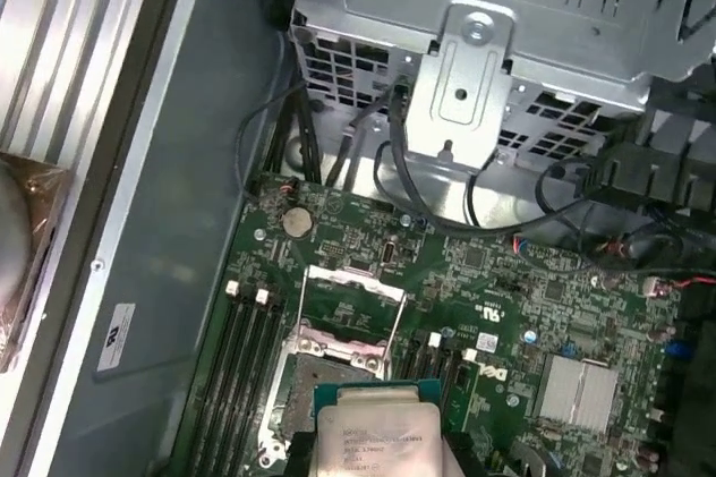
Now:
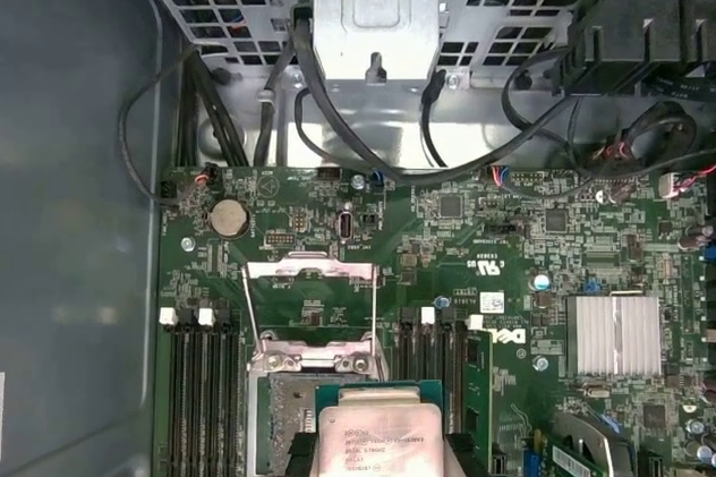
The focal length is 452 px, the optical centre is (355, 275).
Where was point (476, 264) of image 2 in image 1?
[482, 309]
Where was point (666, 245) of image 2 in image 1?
[637, 333]
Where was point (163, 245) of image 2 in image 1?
[239, 230]
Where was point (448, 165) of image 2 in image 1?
[480, 225]
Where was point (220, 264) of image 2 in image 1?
[280, 256]
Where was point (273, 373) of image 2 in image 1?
[301, 353]
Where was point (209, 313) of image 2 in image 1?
[265, 293]
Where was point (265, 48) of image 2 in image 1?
[360, 97]
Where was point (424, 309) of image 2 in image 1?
[432, 334]
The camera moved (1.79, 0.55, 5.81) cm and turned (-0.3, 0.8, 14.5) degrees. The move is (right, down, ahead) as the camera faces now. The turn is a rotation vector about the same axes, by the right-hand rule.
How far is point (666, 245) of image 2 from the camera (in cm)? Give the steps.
Same point in image 1: (637, 333)
Lens distortion: small
Corrected for the turn = (637, 333) rotated by (0.3, -0.8, -14.5) degrees = (633, 259)
Shift in x = 633 - 666 = -33 px
Pixels from centre = 633 - 355 = 278 px
Depth = (focal length * move right - pixels from centre * move ahead) / shift = (452 * 1.79 - 278 * 5.81) / (-33) = (809.08 - 1615.18) / (-33) = -806.1 / (-33) = 24.4 cm
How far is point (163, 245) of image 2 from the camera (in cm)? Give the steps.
Same point in image 1: (239, 230)
Lens distortion: small
Corrected for the turn = (239, 230) rotated by (0.3, -0.8, -14.5) degrees = (224, 259)
Shift in x = 224 - 163 = 61 px
Pixels from centre = 224 - 355 = -131 px
Depth = (focal length * move right - pixels from centre * move ahead) / shift = (452 * 1.79 - (-131) * 5.81) / 61 = (809.08 - (-761.11)) / 61 = 1570.19 / 61 = 25.7 cm
